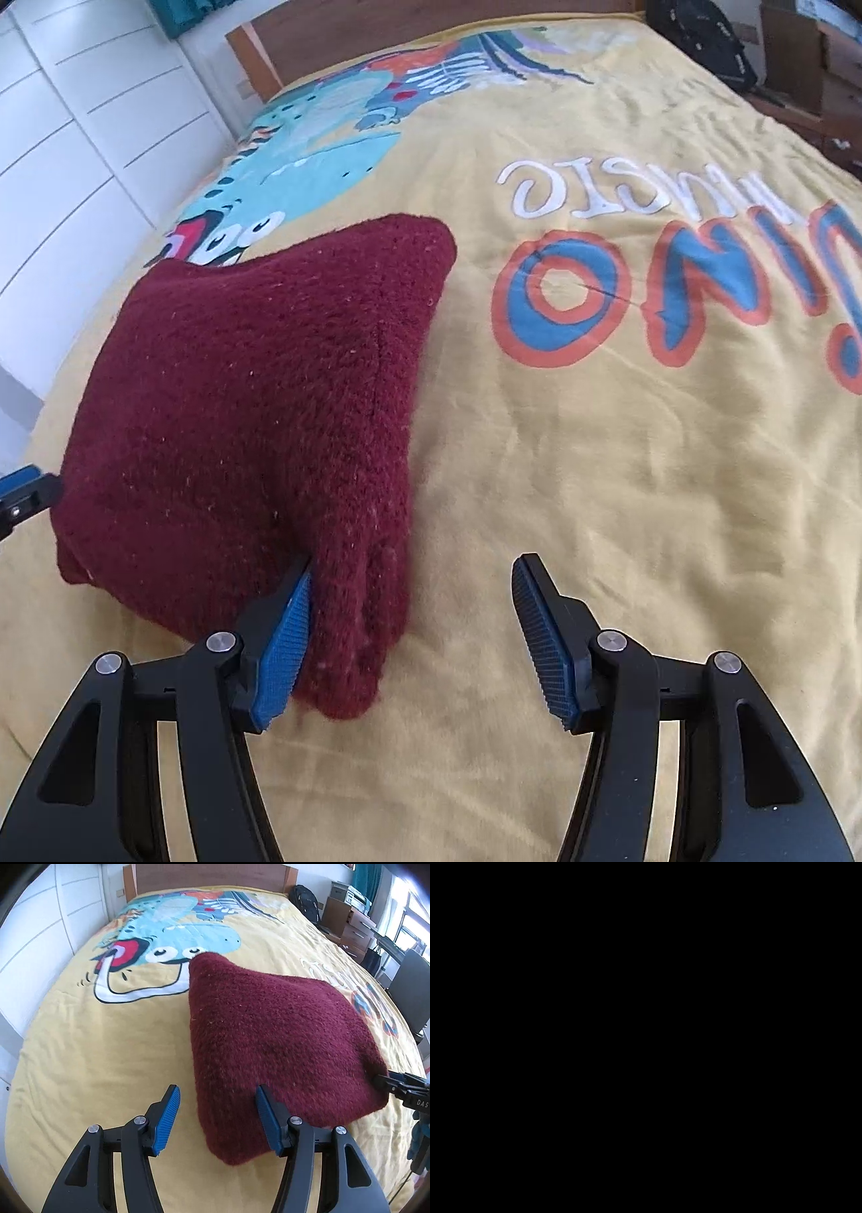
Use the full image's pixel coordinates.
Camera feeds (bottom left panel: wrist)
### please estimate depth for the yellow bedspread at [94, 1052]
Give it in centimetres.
It's roughly 19.8 cm from the lens.

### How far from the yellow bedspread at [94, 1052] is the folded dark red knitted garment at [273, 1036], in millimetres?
Approximately 244 mm.

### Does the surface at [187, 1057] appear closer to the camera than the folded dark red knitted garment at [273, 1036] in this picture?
no

